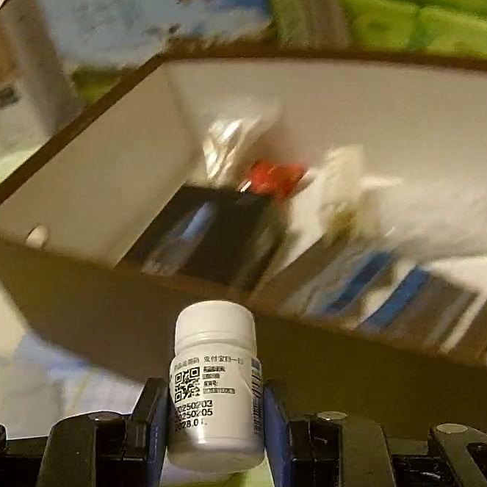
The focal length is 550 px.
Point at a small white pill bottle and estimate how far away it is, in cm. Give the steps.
Location: (217, 385)
Opposite edges: (215, 300), (215, 475)
Apparent size = 475 − 300 = 175 px
True size ≈ 4.6 cm
Depth = focal length × true size / apparent size = 550 × 4.6 / 175 = 14.5 cm
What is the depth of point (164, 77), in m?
0.47
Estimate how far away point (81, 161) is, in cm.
41.2
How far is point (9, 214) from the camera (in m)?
0.36
